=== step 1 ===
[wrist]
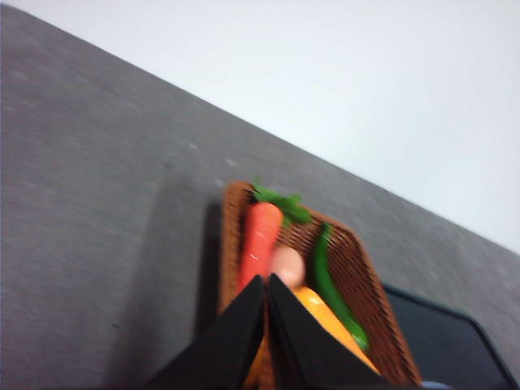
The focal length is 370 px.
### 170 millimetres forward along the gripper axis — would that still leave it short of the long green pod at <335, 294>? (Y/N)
Y

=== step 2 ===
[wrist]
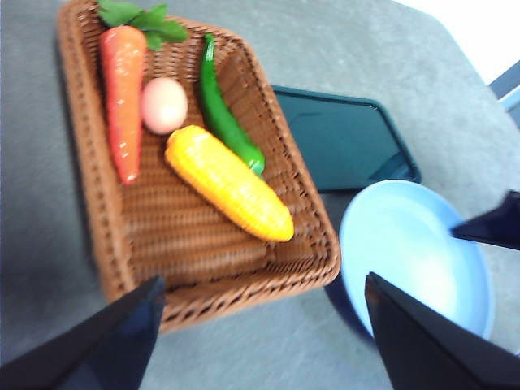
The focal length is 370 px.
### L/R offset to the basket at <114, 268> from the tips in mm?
left by 95

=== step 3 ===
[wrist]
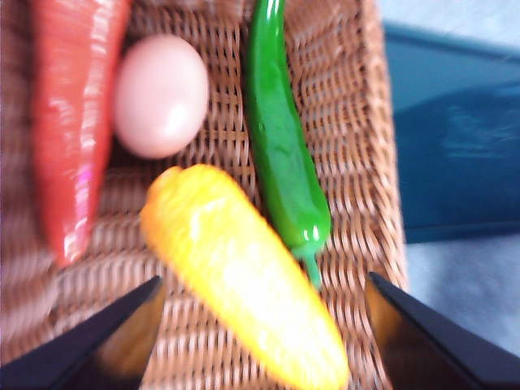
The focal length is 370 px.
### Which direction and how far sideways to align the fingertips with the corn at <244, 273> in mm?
left by 11

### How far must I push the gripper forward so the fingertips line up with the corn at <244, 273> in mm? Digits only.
34

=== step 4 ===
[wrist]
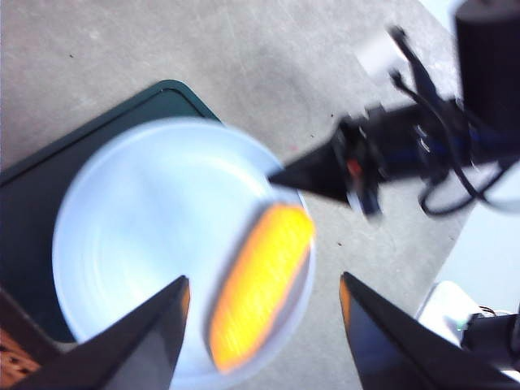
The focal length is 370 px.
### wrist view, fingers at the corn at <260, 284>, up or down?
down

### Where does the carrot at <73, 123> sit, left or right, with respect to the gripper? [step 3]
left

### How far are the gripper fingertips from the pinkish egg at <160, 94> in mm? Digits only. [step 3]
96

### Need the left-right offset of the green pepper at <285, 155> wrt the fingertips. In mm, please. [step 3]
right by 9

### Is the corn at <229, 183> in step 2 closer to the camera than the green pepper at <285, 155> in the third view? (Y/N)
N

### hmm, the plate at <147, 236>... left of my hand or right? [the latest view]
left

